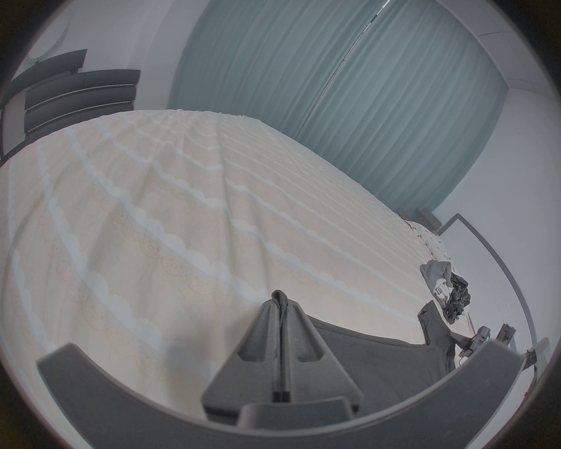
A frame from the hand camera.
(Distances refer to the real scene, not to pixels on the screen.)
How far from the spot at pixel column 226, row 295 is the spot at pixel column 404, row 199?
approx 186.4cm
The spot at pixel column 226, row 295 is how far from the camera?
The depth is 12.5cm.
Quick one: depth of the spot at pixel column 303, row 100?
Its depth is about 110.5cm.
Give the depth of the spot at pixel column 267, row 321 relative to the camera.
Approximately 6.8cm.
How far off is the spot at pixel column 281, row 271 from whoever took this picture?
Its depth is about 17.3cm.
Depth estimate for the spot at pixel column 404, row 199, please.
Roughly 133.3cm from the viewpoint.
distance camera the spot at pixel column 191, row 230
15.0cm or so.
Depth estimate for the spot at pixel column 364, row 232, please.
The spot at pixel column 364, row 232 sits about 39.7cm away.
